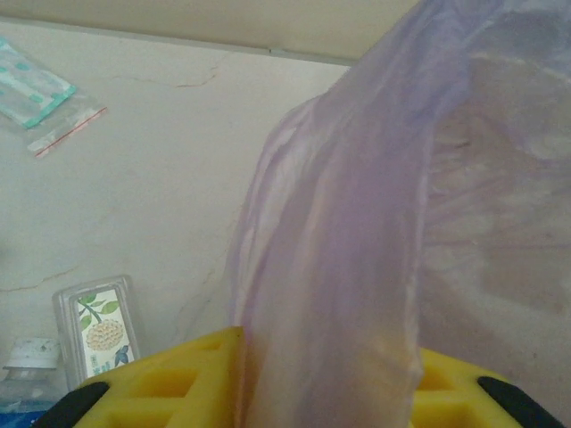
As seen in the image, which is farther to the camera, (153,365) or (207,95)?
(207,95)

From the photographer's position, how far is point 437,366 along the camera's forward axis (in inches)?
2.69

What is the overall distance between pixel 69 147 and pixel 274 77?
284mm

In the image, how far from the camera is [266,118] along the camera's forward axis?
0.468 meters

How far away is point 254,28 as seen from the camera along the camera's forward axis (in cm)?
50.3

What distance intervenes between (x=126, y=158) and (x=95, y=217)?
7.2 cm

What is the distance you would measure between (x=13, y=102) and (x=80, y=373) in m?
0.271

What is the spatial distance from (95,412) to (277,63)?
52.5cm

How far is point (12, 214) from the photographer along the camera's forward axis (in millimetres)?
309

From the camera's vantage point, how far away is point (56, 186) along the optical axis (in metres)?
0.332

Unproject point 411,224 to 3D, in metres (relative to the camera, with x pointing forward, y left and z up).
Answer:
(0.077, -0.028, -0.002)

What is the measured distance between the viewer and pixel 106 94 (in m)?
0.387

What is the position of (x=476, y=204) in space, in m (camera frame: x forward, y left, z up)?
(0.227, -0.124, 0.006)

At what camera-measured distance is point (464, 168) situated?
0.721 feet

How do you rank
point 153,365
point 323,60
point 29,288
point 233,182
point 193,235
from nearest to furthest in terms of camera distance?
point 153,365, point 29,288, point 193,235, point 233,182, point 323,60

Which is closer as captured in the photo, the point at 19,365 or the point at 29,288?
the point at 19,365

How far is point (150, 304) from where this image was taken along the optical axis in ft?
1.076

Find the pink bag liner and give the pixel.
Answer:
(339, 251)
